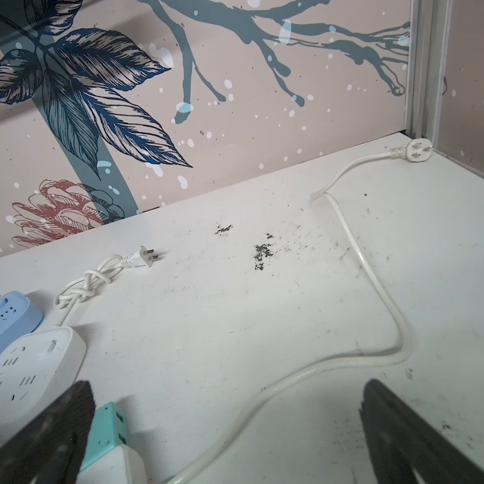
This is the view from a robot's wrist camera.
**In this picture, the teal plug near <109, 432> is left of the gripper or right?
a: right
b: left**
b

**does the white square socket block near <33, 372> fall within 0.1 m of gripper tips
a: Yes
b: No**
b

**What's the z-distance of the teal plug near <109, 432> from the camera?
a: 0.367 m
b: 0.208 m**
b

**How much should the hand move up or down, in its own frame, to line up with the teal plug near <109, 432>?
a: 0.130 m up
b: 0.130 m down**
b

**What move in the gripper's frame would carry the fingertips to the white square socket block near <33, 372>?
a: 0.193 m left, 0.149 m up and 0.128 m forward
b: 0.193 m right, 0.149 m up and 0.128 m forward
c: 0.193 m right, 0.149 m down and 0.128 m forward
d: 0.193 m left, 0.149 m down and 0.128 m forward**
d

